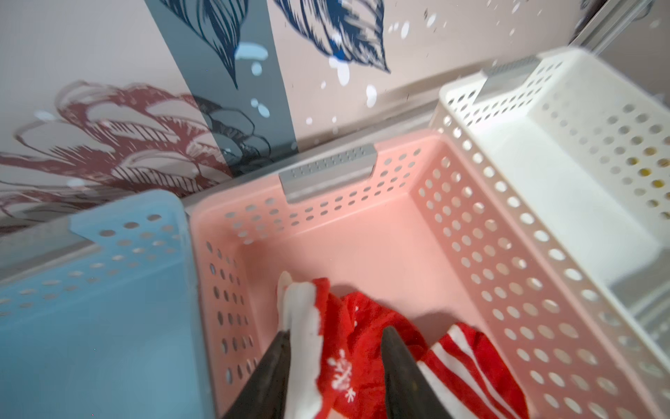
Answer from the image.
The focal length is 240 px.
the pink basket located at [362, 247] distance along gripper axis - 13.0 centimetres
sideways offset of the pink basket located at [362, 247] from fingertips - 2.9 centimetres right
